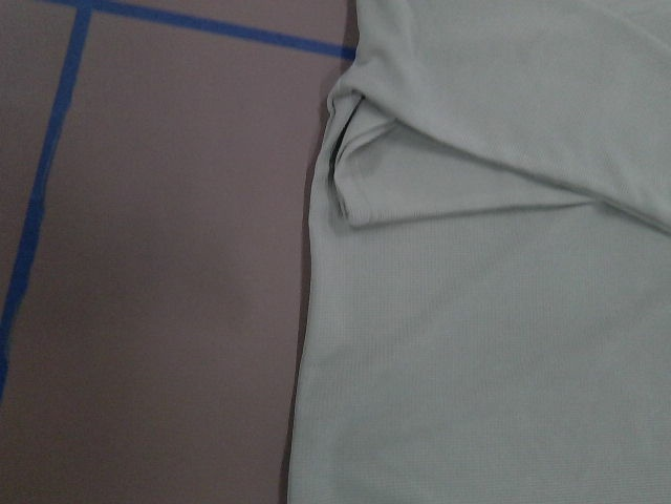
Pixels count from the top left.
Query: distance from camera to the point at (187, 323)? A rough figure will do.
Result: 29 cm
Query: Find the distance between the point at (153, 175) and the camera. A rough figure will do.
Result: 30 cm
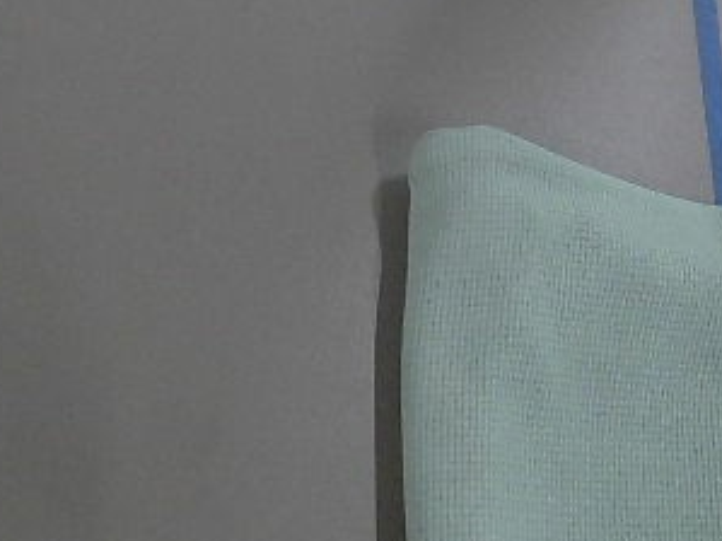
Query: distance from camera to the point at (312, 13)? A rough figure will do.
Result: 37 cm
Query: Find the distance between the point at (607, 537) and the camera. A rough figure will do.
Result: 33 cm
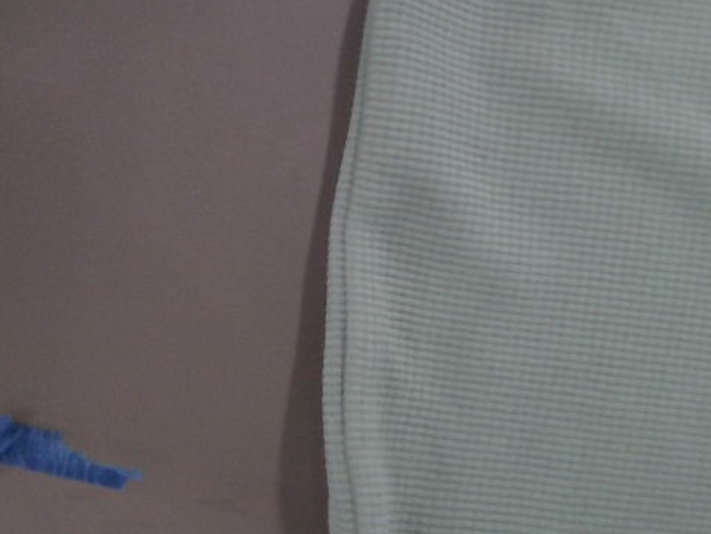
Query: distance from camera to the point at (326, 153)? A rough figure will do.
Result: 16 cm
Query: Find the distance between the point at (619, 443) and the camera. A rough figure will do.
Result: 17 cm
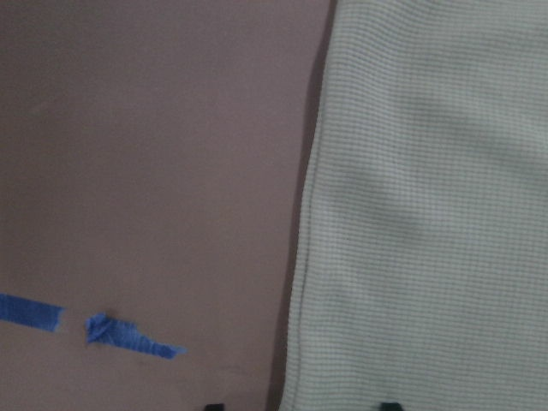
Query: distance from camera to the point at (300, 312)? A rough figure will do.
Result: 15 cm
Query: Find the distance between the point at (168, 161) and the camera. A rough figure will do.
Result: 15 cm
